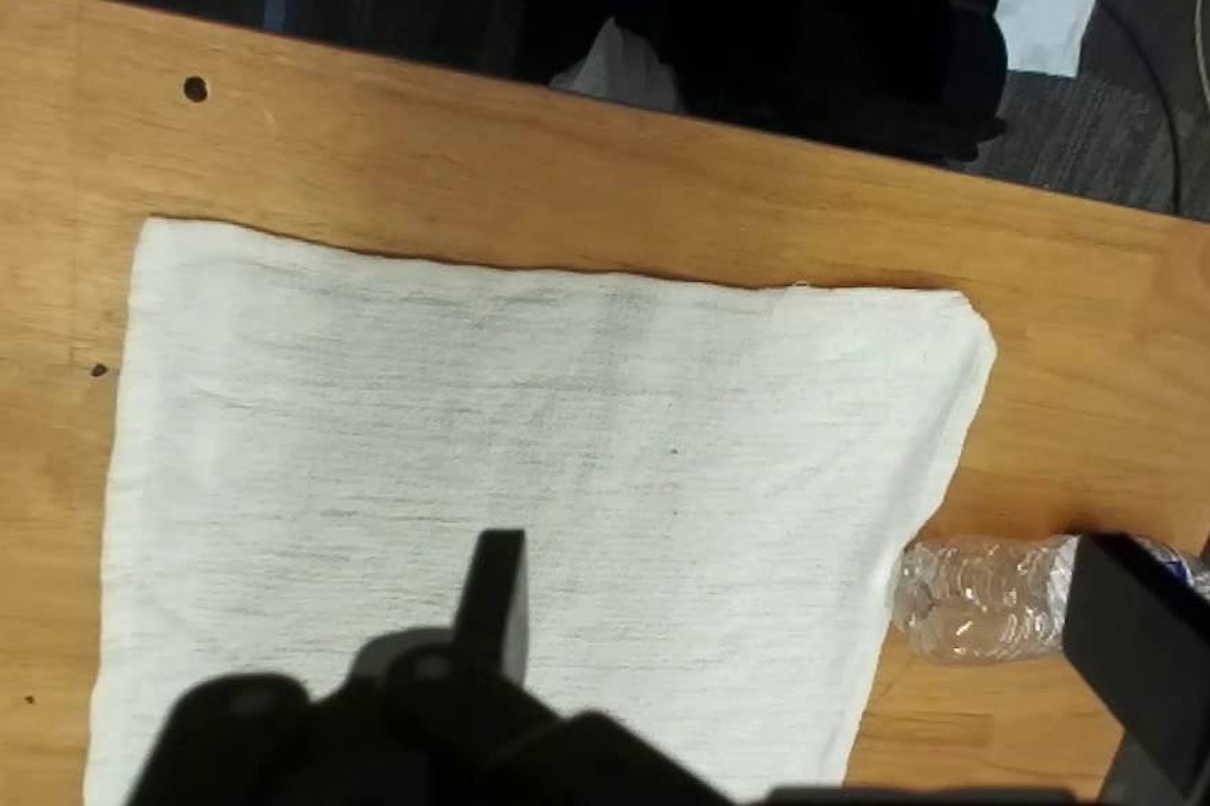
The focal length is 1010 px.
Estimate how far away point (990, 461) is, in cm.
53.3
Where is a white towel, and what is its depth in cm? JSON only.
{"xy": [382, 404], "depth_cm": 44.7}
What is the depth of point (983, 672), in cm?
58.4
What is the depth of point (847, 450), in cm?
50.8
